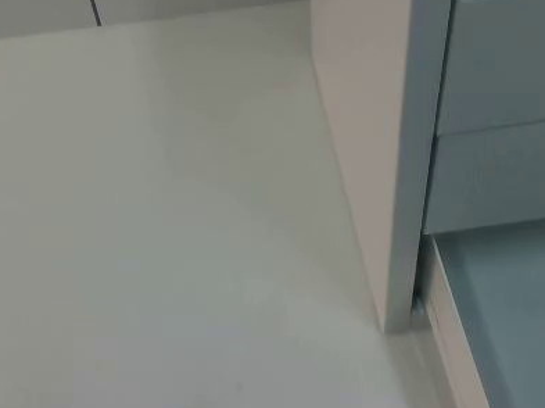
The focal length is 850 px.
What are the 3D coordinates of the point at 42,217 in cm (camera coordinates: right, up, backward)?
(-16.2, -0.9, -59.2)

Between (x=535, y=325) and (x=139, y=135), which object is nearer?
(x=535, y=325)

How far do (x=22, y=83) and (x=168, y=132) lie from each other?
5.40 inches

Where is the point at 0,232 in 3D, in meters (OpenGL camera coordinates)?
(-0.189, -0.020, -0.585)

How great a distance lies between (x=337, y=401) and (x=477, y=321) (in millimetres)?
95

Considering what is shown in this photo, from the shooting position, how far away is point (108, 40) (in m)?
0.706

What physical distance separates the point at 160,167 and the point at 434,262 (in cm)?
23.6

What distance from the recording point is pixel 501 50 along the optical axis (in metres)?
0.345

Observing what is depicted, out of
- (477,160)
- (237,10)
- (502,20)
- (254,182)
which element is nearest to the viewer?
(502,20)

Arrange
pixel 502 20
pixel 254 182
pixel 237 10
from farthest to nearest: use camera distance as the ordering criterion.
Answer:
pixel 237 10, pixel 254 182, pixel 502 20

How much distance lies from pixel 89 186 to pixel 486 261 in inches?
10.94

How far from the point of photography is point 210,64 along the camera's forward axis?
678 millimetres

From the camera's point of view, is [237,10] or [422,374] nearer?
[422,374]

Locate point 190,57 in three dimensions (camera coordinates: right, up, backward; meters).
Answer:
(-0.066, 0.117, -0.686)

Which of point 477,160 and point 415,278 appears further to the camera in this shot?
point 415,278

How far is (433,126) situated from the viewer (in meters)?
0.372

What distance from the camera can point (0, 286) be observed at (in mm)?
556

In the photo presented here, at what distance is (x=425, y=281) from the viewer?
482 millimetres

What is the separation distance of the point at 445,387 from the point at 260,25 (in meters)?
0.347

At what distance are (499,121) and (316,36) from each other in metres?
0.275

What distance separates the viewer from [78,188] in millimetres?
607

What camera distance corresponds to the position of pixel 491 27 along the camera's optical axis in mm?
334

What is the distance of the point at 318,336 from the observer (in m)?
0.517
